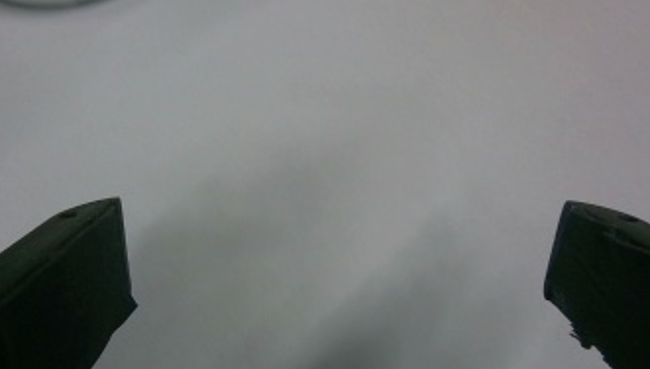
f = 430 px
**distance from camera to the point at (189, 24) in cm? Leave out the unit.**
20.1

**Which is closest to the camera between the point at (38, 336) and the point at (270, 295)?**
point at (38, 336)

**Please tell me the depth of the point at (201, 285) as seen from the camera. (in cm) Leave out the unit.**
14.3

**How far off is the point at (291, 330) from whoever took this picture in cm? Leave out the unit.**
13.9

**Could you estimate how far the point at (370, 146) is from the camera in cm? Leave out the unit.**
17.8

